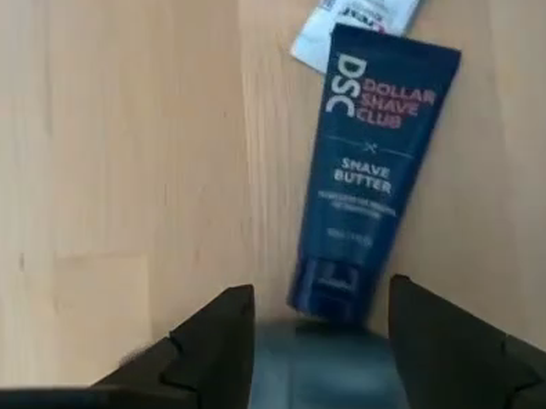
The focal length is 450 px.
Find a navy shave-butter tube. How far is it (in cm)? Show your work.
Position in the image: (389, 72)
Edge pixels: (334, 322), (398, 38)
Size in pixels = √((398 - 334)² + (322 - 38)²) = 291 px
True size ≈ 10.0 cm
Distance from the camera = focal length × true size / size in pixels = 450 × 10.0 / 291 = 15.5 cm
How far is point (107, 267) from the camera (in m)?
0.191
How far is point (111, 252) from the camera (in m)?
0.191
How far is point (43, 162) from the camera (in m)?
0.203
